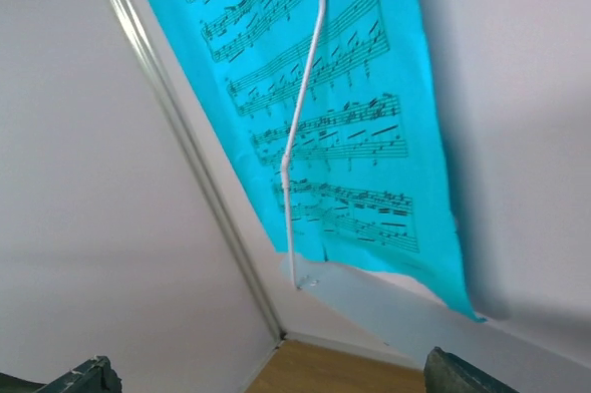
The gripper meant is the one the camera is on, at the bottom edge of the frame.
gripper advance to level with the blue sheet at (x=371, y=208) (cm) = 11
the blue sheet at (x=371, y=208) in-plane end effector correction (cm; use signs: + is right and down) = [+5, +0]
